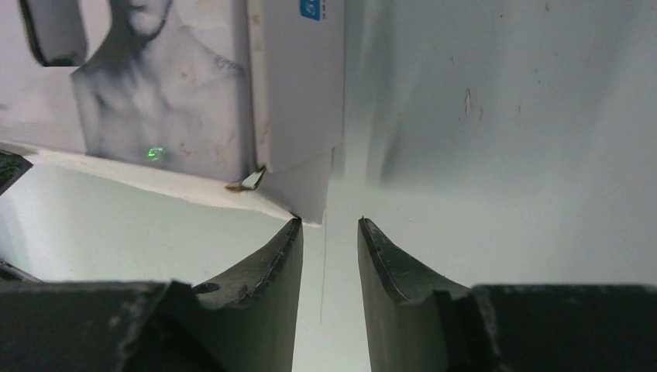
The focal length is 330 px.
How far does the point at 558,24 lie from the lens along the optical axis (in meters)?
0.114

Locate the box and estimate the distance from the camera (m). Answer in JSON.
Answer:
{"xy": [294, 93], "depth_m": 0.121}

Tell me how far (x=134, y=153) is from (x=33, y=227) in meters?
0.365

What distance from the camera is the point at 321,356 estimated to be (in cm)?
21.3

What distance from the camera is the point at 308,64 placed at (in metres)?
0.127

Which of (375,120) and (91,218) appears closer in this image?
(375,120)

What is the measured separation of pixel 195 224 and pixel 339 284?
0.373ft

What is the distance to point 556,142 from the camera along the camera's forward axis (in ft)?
0.406

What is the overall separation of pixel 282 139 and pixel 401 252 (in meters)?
0.056

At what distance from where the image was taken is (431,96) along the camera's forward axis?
0.139m

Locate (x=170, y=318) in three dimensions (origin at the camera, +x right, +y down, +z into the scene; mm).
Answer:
(-16, 13, 33)

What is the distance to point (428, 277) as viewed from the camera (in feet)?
0.271

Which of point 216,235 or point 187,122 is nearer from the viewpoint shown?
point 187,122

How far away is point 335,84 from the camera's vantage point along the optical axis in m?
0.147

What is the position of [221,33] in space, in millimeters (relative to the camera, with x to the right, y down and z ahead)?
(-33, -46, 100)

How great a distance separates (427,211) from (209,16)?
0.116m

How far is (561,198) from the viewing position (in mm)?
128

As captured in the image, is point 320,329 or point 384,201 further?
point 320,329
